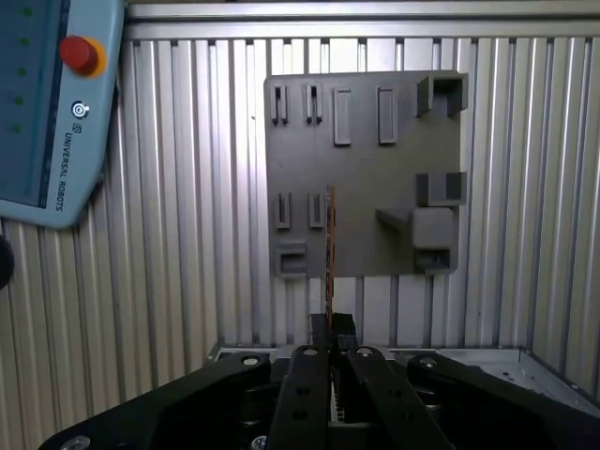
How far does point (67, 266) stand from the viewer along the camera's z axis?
1.361 ft

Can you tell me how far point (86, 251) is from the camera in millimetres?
412

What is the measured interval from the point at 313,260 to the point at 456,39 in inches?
10.98

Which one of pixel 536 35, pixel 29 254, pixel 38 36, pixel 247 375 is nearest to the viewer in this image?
pixel 247 375

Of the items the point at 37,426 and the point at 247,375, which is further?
the point at 37,426

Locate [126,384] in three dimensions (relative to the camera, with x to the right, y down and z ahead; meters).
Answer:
(-0.205, 0.183, 0.431)

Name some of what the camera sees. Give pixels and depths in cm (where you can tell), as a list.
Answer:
- teach pendant (46, 103): 36.2 cm
- ram (330, 239)
- plate (376, 169): 39.4 cm

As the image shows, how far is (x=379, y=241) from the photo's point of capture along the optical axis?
1.327ft

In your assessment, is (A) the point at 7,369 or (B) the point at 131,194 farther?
(A) the point at 7,369

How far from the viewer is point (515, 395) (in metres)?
0.093

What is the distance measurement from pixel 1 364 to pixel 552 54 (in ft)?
2.326

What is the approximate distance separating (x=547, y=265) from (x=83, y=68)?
20.46 inches

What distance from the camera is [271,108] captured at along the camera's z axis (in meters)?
0.379

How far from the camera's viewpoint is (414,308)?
41.9 cm

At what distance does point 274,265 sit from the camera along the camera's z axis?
1.347ft

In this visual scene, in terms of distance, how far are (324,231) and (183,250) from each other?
0.159 meters

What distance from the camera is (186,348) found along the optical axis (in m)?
0.425

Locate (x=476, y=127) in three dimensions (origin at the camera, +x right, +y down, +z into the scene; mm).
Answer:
(190, -109, 397)
